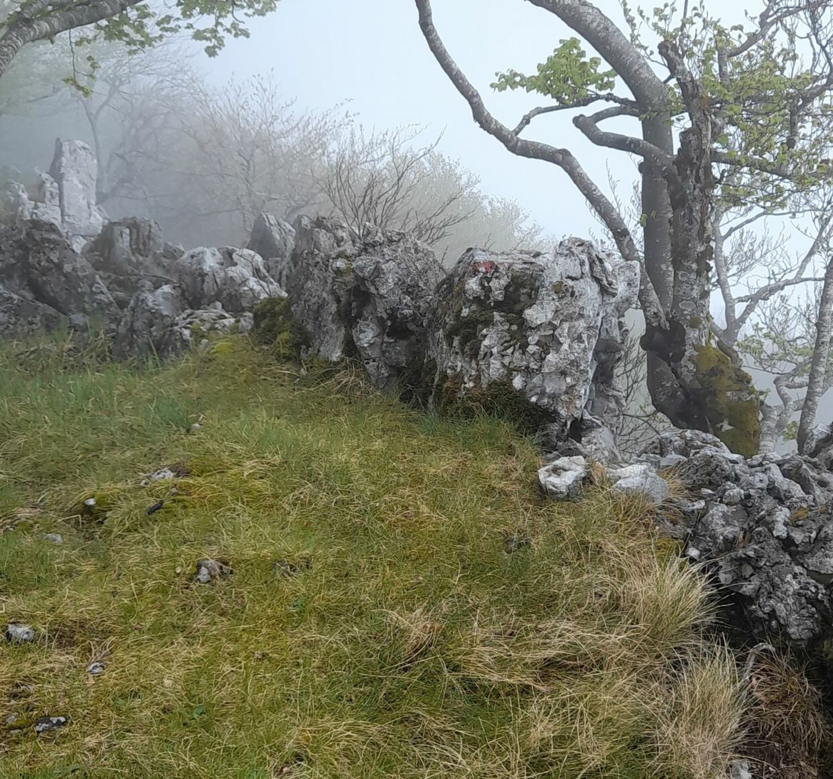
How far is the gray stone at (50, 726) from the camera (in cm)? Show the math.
Opposite edges: (33, 726), (67, 720)
Real size: about 14.8 cm
Apparent size = sqrt((67 - 33)^2 + (726 - 720)^2) = 35 px
Focal length: about 550 px
Depth = focal length * real size / apparent size = 550 * 14.8 / 35 = 232.6 cm
